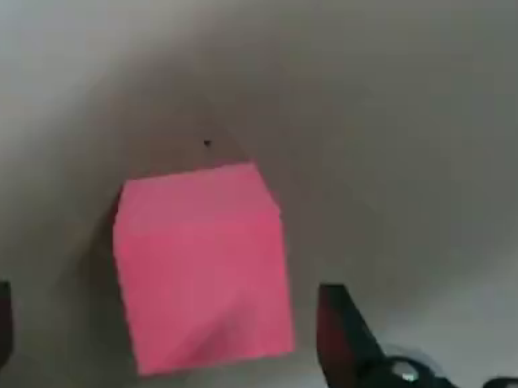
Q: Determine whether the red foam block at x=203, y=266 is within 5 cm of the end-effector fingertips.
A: Yes
